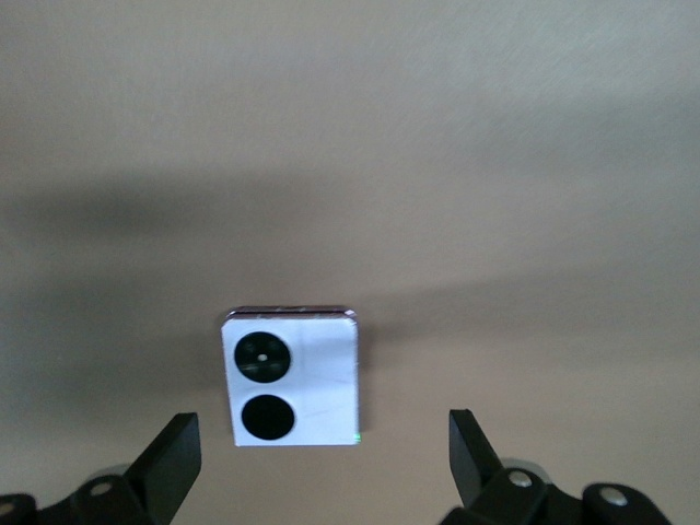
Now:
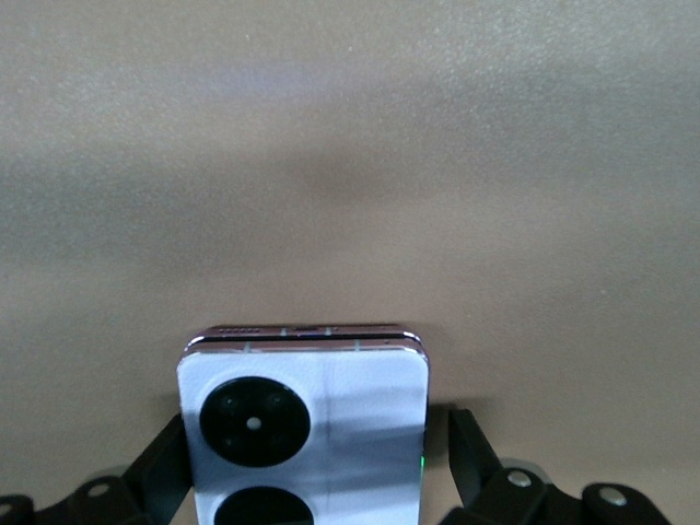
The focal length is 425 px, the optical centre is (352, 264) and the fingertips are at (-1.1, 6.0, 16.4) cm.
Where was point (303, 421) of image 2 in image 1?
[288, 356]
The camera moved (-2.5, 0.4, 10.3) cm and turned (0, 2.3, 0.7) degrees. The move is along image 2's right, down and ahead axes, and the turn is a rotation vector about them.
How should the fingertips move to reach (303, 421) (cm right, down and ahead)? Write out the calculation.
In image 1: (288, 356)
Lens distortion: small
With the camera's turn undone = (288, 356) rotated by (0, -2.3, -0.7) degrees = (272, 358)
Disparity in y = 358 - 421 = -63 px
Pixels from centre = 358 - 264 = 94 px
Depth = (focal length · move down - pixels from centre · move ahead) / disparity = (425 · 0.4 - 94 · 10.3) / (-63) = (170 - 968.2) / (-63) = -798.2 / (-63) = 12.7 cm
Right of the camera = (x - centre x) · depth / focal length = (303 - 352) · 12.7 / 425 = -1.5 cm
Down from the camera = (y - centre y) · depth / focal length = (421 - 264) · 12.7 / 425 = 4.7 cm
Offset = (right, down, depth) - fingertips = (-1.5, 4.7, 12.7) - (-1.1, 6.0, 16.4) = (-0.4, -1.3, -3.7) cm
Between the fingers? maybe
